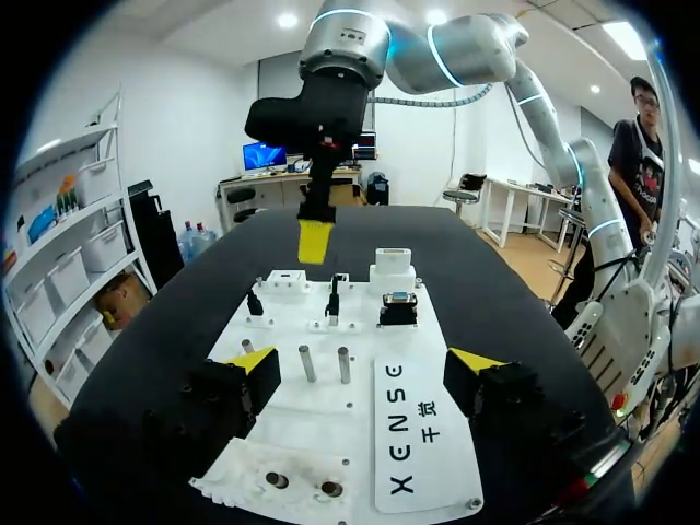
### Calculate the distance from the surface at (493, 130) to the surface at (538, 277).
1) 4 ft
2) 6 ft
2)

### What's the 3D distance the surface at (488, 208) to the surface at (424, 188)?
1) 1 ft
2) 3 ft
2)

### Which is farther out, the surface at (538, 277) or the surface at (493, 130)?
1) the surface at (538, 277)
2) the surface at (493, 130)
2)

